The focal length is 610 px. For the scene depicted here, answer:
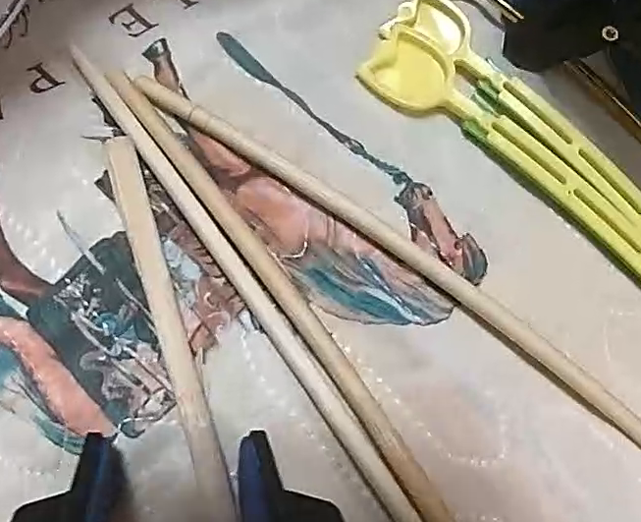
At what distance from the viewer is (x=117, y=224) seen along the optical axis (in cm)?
13.6

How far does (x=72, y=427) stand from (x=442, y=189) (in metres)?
0.109

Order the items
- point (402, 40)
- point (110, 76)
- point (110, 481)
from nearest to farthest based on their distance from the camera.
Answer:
1. point (110, 481)
2. point (110, 76)
3. point (402, 40)

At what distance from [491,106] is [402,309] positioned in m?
0.072

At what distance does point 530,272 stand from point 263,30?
0.100 meters

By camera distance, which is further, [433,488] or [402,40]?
[402,40]

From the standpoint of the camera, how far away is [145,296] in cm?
13.1

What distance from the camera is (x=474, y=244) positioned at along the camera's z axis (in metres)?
0.155

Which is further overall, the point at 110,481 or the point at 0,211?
the point at 0,211

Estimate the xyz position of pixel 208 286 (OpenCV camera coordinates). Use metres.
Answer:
(-0.025, 0.006, 0.135)

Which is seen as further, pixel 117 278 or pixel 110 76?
pixel 110 76

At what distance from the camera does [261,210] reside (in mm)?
145

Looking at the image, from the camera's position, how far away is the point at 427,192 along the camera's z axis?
0.517 feet

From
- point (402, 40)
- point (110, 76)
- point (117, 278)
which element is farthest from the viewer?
point (402, 40)

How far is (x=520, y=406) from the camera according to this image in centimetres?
13.9

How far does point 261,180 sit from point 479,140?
64 millimetres

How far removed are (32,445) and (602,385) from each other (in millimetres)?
140

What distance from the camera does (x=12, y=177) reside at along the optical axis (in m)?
0.135

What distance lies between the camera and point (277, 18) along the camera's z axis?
0.172 m

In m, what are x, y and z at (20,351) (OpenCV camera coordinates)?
(-0.066, 0.020, 0.121)

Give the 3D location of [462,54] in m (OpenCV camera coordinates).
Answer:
(0.045, -0.061, 0.172)

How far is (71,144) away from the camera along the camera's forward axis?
142 millimetres
